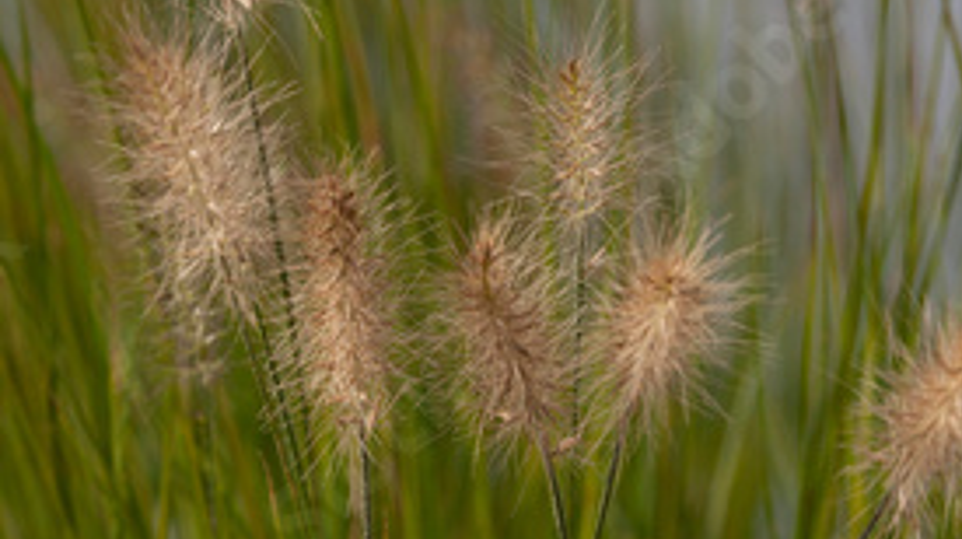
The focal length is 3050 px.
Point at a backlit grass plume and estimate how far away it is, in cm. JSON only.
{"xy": [194, 176], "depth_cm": 90.8}
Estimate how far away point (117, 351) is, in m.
1.177
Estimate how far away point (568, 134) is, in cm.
89.1
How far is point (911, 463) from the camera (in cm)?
92.3
